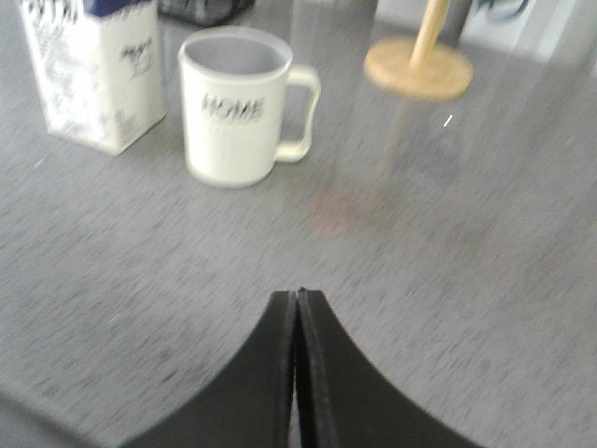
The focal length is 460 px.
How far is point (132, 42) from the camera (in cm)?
37.1
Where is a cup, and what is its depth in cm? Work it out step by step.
Pixel: (237, 69)
Endpoints: (183, 110), (317, 100)
Apparent size = sqrt((317 - 183)**2 + (110 - 100)**2) = 134 px
Physical size ~ 10.7 cm
Distance from the camera = focal length * physical size / apparent size = 460 * 10.7 / 134 = 36.7 cm
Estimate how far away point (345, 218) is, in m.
0.372
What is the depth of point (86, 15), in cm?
33.1
